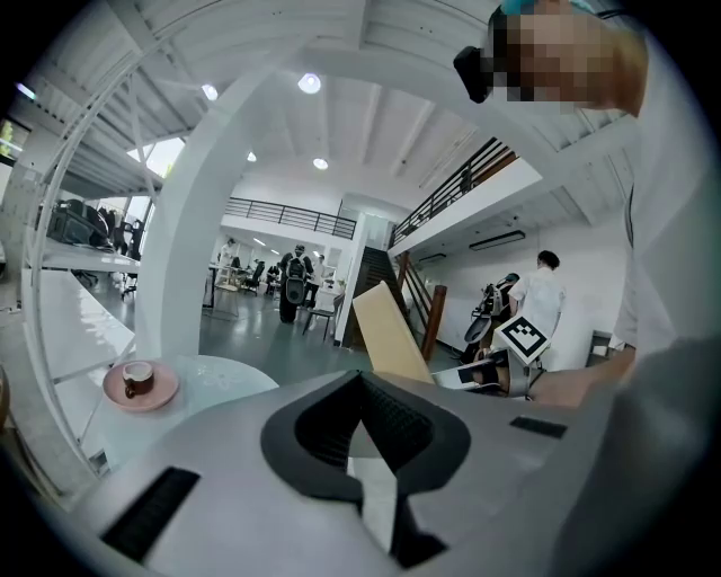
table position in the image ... (231, 378)
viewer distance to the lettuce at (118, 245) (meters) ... not in view
